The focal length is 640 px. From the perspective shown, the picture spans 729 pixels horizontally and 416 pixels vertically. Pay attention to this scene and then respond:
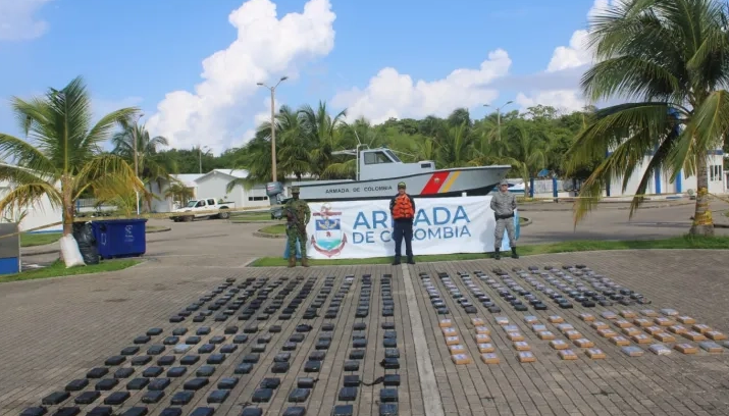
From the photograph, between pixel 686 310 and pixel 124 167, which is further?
pixel 124 167

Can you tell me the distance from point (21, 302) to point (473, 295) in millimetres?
7360

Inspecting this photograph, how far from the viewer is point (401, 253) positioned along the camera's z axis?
1374 centimetres

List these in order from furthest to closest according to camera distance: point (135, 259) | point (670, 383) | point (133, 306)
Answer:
point (135, 259)
point (133, 306)
point (670, 383)

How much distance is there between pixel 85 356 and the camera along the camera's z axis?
7.10 m

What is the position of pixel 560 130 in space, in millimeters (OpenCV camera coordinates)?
(18061, -7194, 58996)

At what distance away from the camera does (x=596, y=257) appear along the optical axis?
12.6 metres

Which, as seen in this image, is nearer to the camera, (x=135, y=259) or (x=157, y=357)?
(x=157, y=357)

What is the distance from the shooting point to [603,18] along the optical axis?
1395 centimetres

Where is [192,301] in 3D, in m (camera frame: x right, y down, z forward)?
(-2.71, 1.47, 10.16)

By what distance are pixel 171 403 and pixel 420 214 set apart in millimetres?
9305

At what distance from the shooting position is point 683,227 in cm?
2161

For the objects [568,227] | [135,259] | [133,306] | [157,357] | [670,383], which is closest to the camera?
[670,383]

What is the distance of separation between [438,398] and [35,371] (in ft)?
13.6

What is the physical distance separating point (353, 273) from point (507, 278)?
9.84 feet

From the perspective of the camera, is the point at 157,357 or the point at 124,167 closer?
the point at 157,357

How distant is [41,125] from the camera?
14.1 meters

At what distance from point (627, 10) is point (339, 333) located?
33.3 ft

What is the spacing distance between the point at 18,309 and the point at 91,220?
5.67 m

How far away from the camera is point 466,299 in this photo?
367 inches

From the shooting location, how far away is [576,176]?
55.8m

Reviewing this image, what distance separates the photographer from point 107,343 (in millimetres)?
7697

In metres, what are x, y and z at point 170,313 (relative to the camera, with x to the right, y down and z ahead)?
(-2.79, 1.52, 9.32)
